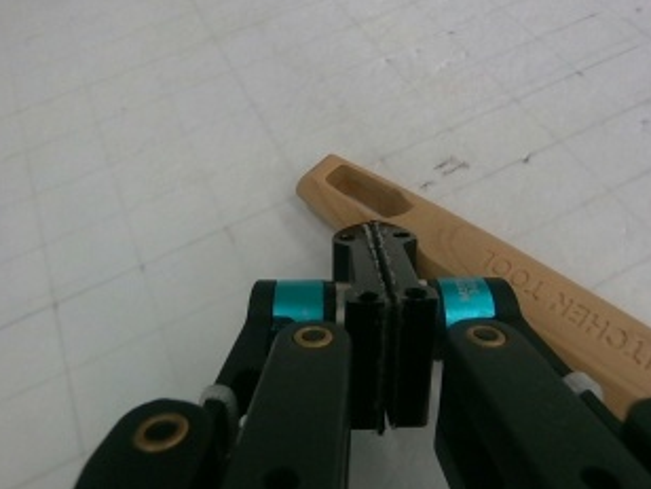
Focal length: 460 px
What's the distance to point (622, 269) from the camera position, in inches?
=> roughly 4.3 in
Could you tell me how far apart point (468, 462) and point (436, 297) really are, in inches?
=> roughly 0.9 in
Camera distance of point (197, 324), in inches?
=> roughly 4.4 in
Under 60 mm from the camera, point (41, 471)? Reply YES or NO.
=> NO
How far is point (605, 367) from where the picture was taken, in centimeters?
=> roughly 7.7 cm
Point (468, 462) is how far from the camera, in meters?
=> roughly 0.064 m
